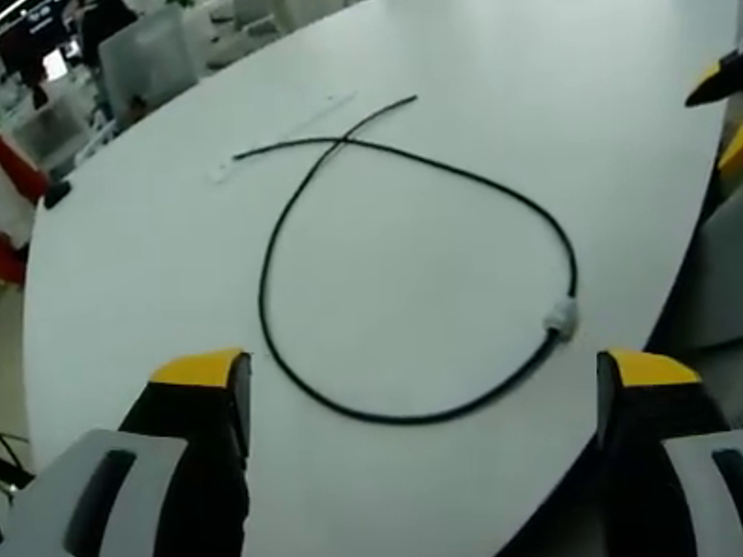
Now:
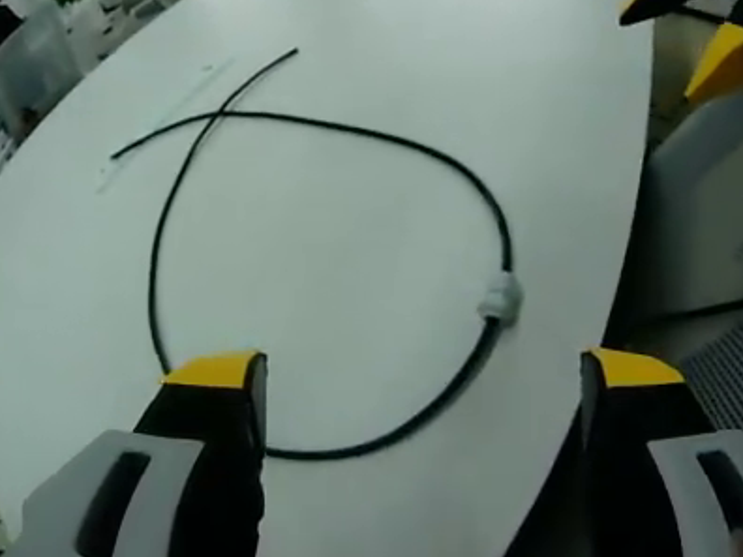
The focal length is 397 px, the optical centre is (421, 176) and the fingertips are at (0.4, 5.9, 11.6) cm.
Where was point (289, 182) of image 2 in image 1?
[401, 207]
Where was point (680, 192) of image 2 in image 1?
[732, 243]
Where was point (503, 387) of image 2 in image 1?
[553, 385]
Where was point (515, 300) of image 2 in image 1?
[574, 321]
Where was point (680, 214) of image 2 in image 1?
[729, 262]
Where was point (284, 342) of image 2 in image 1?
[376, 331]
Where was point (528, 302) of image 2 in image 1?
[584, 323]
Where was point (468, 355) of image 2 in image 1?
[529, 357]
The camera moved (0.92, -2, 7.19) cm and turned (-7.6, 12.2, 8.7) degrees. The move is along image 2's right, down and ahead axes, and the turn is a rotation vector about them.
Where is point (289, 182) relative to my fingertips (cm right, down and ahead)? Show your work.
Match in image 1: (401, 207)
Lens distortion: too large to triangulate
Depth ≈ 34.9 cm
Right of the camera ≈ -12.0 cm
Down from the camera ≈ 0.6 cm
From the fingertips = (right, down, depth) - fingertips = (-12.0, 0.6, 34.9) - (0.4, 5.9, 11.6) = (-12.4, -5.3, 23.3) cm
Is that point where the fingertips would close? no
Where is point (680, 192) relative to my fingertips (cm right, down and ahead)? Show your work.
Match in image 1: (732, 243)
Lens distortion: too large to triangulate
Depth ≈ 24.4 cm
Right of the camera ≈ 18.8 cm
Down from the camera ≈ 1.2 cm
From the fingertips = (right, down, depth) - fingertips = (18.8, 1.2, 24.4) - (0.4, 5.9, 11.6) = (18.4, -4.7, 12.8) cm
Is that point where the fingertips would close? no
